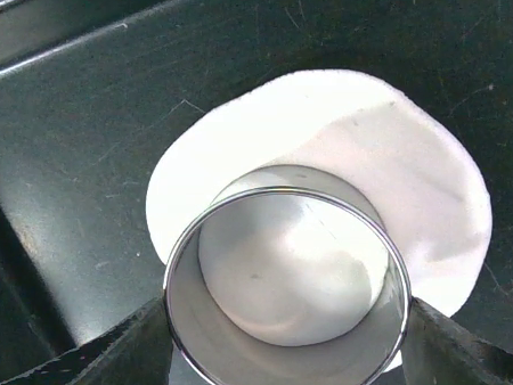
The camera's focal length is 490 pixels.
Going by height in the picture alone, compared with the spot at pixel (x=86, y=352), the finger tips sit higher.
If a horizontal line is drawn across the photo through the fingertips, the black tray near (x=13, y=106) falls above it.
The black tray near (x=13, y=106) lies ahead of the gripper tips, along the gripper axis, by 5.3 cm.
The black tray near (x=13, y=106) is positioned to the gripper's left.
